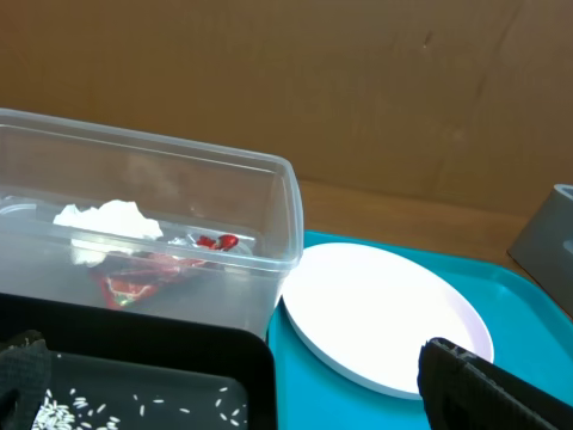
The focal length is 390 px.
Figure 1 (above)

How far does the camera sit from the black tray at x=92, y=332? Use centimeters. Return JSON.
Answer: {"answer_cm": 26.8}
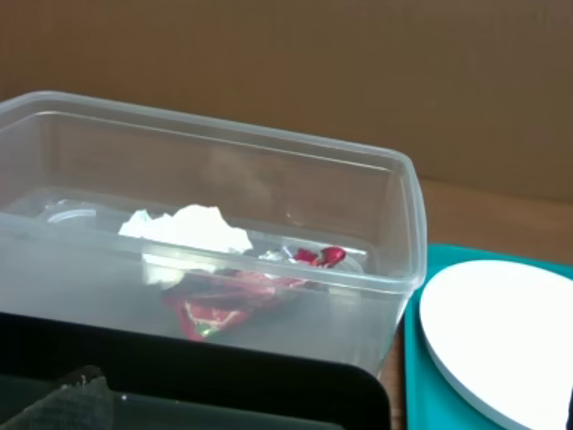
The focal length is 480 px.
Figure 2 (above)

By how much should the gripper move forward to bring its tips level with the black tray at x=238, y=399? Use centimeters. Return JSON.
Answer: {"answer_cm": 13.3}
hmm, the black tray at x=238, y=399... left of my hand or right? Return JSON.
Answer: {"answer": "left"}
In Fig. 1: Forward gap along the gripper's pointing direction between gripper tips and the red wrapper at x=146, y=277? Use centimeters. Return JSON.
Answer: {"answer_cm": 14.3}
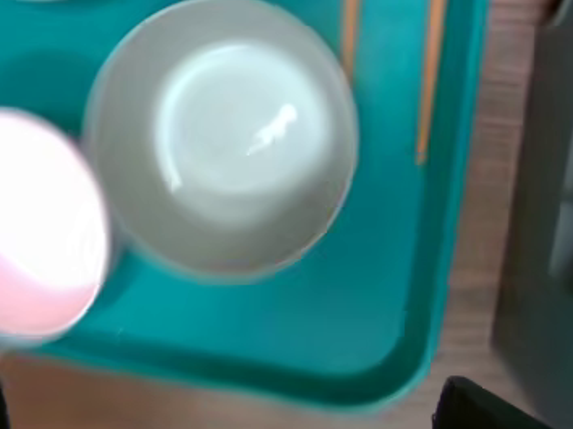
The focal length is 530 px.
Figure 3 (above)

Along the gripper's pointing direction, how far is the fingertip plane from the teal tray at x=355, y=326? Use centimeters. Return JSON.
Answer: {"answer_cm": 15.1}
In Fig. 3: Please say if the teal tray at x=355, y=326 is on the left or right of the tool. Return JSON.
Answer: {"answer": "right"}
